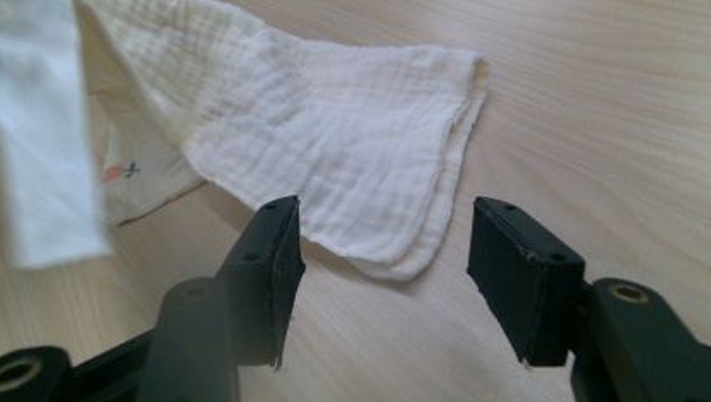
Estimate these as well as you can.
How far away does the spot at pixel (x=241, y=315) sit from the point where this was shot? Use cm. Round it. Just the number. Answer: 7
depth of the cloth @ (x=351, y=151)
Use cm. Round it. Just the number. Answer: 21
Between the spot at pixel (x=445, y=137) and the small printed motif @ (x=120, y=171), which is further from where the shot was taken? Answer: small printed motif @ (x=120, y=171)
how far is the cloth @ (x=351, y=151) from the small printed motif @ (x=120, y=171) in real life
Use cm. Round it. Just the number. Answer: 16
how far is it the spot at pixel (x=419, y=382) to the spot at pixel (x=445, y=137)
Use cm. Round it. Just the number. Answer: 12
